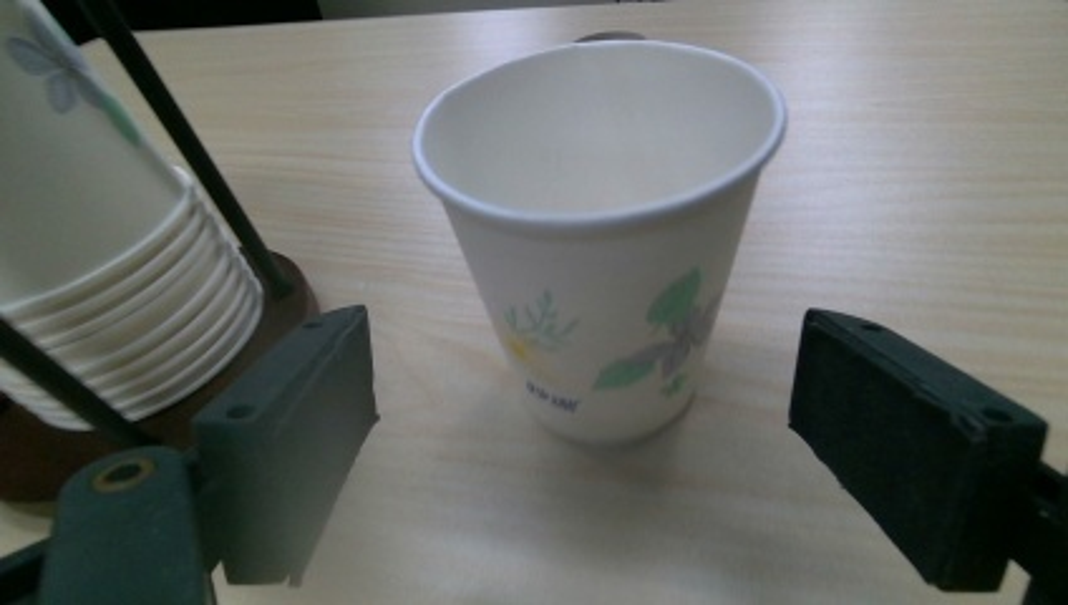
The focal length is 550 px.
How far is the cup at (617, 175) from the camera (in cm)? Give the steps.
Actual size: about 8.1 cm
Endpoints: (560, 49), (702, 361)
Apparent size = sqrt((702 - 560)^2 + (361 - 49)^2) = 343 px
Depth = focal length * actual size / apparent size = 550 * 8.1 / 343 = 13.0 cm
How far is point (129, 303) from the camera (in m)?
0.138
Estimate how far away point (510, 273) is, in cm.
10.1
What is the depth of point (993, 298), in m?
0.158
